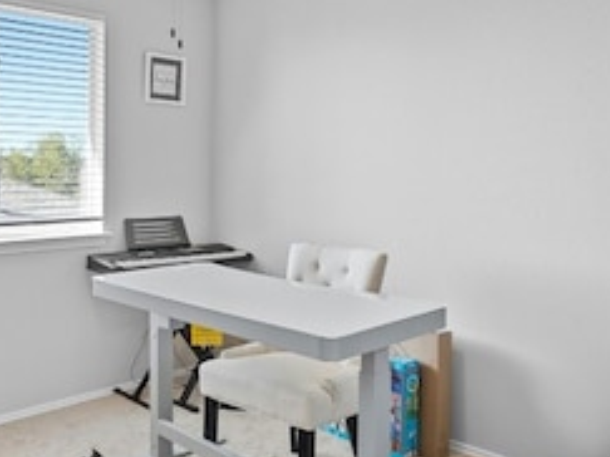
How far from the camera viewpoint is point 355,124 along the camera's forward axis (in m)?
3.58

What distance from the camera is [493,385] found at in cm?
315

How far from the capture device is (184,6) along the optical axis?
407 cm

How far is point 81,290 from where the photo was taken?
3618 millimetres

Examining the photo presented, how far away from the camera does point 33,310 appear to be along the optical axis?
3.41 meters

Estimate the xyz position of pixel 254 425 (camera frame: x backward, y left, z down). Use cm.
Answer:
(-340, 27, 94)

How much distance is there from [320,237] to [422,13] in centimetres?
127

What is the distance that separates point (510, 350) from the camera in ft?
10.1

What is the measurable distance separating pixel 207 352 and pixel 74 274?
0.91 m

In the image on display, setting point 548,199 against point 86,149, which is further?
point 86,149

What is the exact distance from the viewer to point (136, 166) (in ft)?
12.8

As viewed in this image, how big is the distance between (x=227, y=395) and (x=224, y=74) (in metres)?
2.33

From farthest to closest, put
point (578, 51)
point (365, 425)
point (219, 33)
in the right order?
point (219, 33) > point (578, 51) > point (365, 425)

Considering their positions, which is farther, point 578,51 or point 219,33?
point 219,33

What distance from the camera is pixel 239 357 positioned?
274 centimetres

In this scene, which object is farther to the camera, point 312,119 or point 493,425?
point 312,119

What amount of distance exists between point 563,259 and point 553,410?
605 mm

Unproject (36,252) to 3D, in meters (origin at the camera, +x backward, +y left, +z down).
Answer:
(-3.41, 1.41, 0.12)

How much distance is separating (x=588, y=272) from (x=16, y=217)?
2.65 meters

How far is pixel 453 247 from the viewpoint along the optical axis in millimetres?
3258

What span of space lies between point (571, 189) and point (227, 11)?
7.64ft

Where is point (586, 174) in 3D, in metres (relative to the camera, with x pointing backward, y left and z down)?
(-2.85, -1.06, -0.22)

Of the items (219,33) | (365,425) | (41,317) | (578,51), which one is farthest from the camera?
(219,33)
